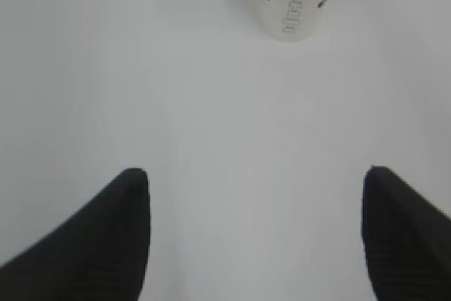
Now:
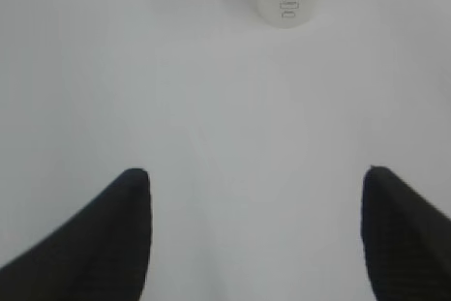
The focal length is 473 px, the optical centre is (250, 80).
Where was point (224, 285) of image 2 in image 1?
[201, 274]
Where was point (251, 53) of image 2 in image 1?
[250, 62]
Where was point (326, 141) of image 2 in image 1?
[311, 153]
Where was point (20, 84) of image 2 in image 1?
[27, 62]
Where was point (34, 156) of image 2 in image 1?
[33, 132]
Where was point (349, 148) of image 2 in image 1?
[332, 162]
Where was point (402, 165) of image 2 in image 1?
hidden
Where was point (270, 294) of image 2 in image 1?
[243, 288]
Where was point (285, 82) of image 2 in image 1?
[278, 93]
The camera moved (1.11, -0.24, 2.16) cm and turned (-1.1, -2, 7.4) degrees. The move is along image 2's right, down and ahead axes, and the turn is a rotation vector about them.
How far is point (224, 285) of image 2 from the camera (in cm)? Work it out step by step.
Same point in image 1: (201, 274)
Lens distortion: small
With the camera's turn undone = (201, 274) rotated by (1.1, 2, -7.4) degrees = (242, 267)
Parallax in x = 242 - 224 = 18 px
Pixels from centre = 242 - 250 = -8 px
Depth = (focal length * move right - pixels from centre * move ahead) / parallax = (473 * 1.11 - (-8) * 2.16) / 18 = (525.03 - (-17.28)) / 18 = 542.31 / 18 = 30.1 cm
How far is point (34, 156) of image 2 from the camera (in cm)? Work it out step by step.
Same point in image 1: (33, 132)
Lens distortion: small
With the camera's turn undone = (33, 132) rotated by (1.1, 2, -7.4) degrees = (61, 148)
Parallax in x = 61 - 34 = 27 px
Pixels from centre = 61 - 250 = -189 px
Depth = (focal length * move right - pixels from centre * move ahead) / parallax = (473 * 1.11 - (-189) * 2.16) / 27 = (525.03 - (-408.24)) / 27 = 933.27 / 27 = 34.6 cm
